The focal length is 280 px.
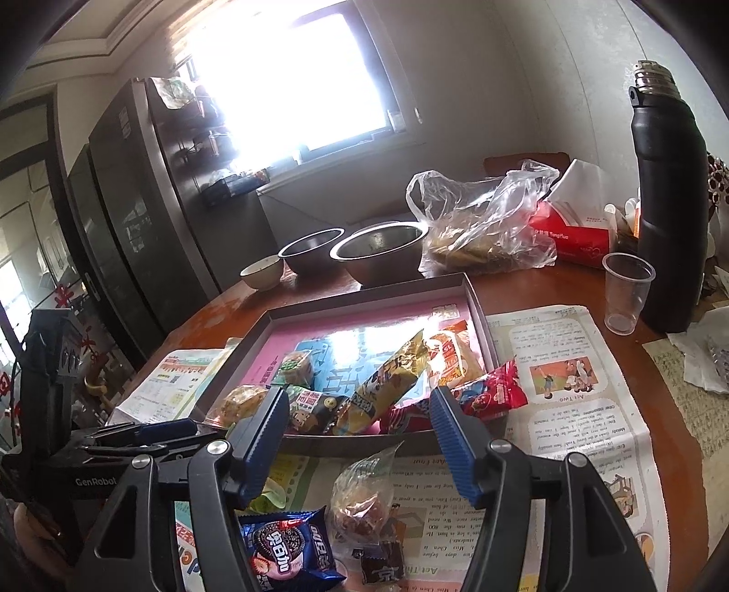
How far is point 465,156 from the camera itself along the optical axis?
1.104 metres

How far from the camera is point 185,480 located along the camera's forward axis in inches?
2.42

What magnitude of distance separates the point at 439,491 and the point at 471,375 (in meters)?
0.091

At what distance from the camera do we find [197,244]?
3.087 feet

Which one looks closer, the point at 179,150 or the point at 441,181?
the point at 441,181

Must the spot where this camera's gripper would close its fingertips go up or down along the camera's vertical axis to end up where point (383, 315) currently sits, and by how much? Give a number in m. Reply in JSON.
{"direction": "up", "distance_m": 0.041}

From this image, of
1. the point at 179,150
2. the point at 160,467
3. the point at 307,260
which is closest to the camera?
the point at 160,467

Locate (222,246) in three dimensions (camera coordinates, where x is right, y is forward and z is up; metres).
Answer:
(-0.601, 1.073, 0.314)

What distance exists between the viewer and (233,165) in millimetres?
1036

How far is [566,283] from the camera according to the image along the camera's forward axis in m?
0.314

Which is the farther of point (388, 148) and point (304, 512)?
point (388, 148)

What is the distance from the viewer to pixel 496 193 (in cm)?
27.0

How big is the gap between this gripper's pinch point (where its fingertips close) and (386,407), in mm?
67

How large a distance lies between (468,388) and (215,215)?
121.5 centimetres

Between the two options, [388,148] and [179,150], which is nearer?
[179,150]

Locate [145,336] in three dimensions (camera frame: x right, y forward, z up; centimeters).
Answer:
(-124.4, 125.9, -10.0)

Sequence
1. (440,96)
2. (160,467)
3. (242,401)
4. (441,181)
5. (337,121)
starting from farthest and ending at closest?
(337,121) > (440,96) > (441,181) > (242,401) > (160,467)

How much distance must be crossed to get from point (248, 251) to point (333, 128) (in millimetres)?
787

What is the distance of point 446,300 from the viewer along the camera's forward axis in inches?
13.82

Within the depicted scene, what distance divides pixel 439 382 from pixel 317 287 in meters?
0.391

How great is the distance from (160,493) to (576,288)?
436mm

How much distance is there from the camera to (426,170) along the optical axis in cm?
118.6

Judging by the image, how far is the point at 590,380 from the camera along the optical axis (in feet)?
0.607

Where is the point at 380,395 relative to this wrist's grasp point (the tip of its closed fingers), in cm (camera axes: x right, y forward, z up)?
(1.2, 5.8, -1.6)

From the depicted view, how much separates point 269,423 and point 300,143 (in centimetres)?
157.7

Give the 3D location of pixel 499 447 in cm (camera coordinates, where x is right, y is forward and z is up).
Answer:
(4.2, 7.2, -4.0)

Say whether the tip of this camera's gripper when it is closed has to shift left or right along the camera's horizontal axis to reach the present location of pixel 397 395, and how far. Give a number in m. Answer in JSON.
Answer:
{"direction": "right", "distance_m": 0.023}
